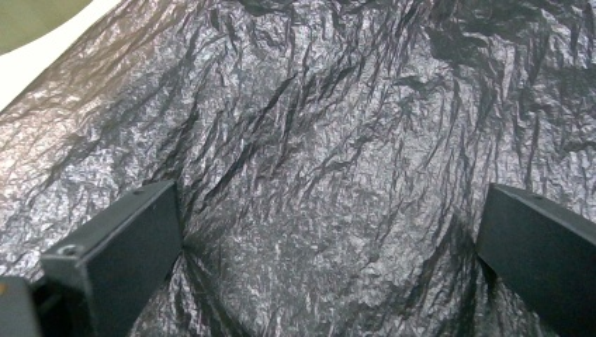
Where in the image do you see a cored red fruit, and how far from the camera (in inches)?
The camera can't see the cored red fruit from here.

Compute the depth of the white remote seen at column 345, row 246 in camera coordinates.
I can't answer that: there isn't a white remote in the photo.

